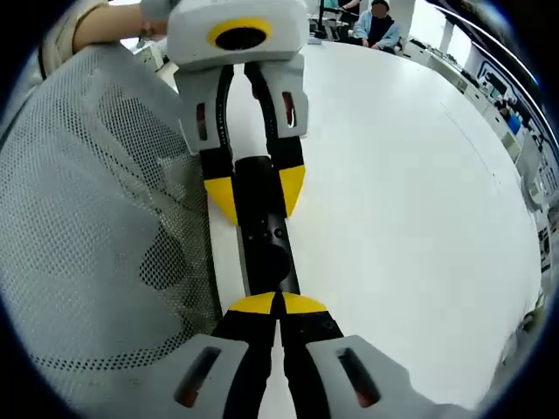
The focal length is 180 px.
What's the distance from my viewpoint to the spot at pixel column 240, row 124, in meters?
That's 0.221 m.
Determine the distance from the spot at pixel column 396, row 219 to the spot at pixel column 190, row 138. In meters, please.
0.196 m
For the spot at pixel column 398, row 186 and the spot at pixel column 351, row 104, whose distance to the camera is larger?
It's the spot at pixel column 351, row 104.
What distance separates the spot at pixel column 190, row 138 from the camera, in meters?
About 0.111 m from the camera.
Is the spot at pixel column 396, row 219 nearer than 0.1 m to the camera or not?
No
